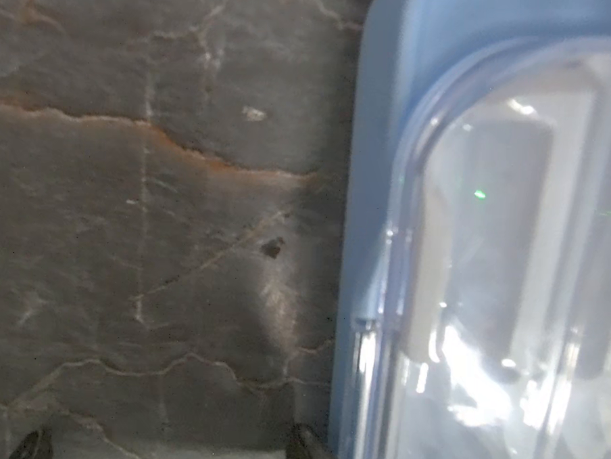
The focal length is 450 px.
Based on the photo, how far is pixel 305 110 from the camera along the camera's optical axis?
0.270 ft

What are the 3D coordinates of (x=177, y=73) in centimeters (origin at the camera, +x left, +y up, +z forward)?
(2.1, 2.4, 7.2)

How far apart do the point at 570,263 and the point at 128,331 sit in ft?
0.250

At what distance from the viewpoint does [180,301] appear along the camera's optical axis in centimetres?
8.6

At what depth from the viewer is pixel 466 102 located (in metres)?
0.081

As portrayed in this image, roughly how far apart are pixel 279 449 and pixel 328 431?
0.011 meters

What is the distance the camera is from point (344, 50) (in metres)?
0.081

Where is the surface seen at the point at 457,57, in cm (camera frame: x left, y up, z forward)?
(-2.3, 2.6, 8.2)

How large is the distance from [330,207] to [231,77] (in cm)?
3.0

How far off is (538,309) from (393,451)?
3.5 cm

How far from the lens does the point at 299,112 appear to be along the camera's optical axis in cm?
8.2

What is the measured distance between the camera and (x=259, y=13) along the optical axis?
7.4 cm

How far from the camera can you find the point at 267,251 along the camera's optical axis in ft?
0.291

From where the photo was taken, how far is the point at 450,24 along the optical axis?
0.082 m

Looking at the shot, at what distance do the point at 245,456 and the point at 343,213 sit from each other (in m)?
0.055

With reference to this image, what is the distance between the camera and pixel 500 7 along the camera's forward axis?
0.268 ft

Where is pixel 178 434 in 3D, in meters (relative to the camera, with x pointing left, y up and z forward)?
(0.027, -0.041, 0.096)

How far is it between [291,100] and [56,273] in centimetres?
5.2
